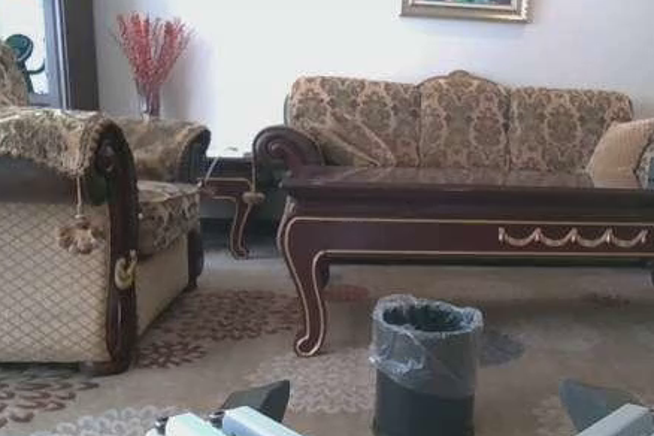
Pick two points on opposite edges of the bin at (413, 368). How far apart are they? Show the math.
True span ~ 21.4 cm
Opposite edges: (374, 366), (477, 372)
Span in pixels = sqrt((477 - 374)**2 + (372 - 366)**2) = 103 px
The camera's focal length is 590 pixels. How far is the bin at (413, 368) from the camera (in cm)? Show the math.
Depth = focal length * true span / span in pixels = 590 * 21.4 / 103 = 122.6 cm
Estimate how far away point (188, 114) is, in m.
3.512
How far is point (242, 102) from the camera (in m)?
3.611
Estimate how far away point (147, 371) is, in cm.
157.8
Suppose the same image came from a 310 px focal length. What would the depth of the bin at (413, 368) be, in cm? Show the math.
Depth = focal length * true span / span in pixels = 310 * 21.4 / 103 = 64.4 cm
